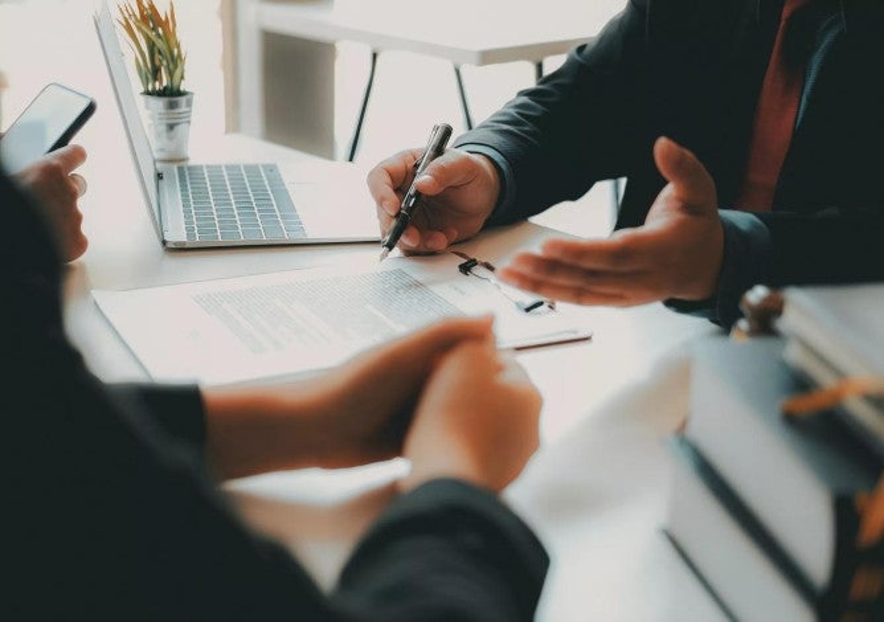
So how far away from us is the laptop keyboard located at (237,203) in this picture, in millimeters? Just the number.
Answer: 1238
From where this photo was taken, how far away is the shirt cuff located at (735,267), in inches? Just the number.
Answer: 40.5
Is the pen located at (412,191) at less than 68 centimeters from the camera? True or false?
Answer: False
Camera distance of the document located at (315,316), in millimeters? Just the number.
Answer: 982
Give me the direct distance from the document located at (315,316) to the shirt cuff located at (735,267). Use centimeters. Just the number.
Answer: 31.3
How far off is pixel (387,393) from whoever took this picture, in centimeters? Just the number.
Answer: 83.0
